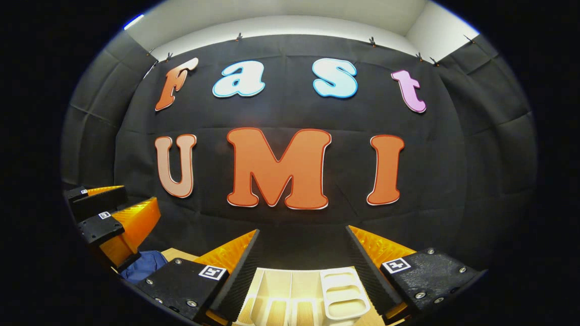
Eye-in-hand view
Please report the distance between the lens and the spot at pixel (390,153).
About 0.503m
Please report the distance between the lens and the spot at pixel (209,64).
About 0.588m
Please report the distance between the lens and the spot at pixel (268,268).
About 0.550m
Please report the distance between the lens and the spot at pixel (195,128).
About 0.554m
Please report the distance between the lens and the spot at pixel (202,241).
About 0.560m
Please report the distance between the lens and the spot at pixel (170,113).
About 0.559m
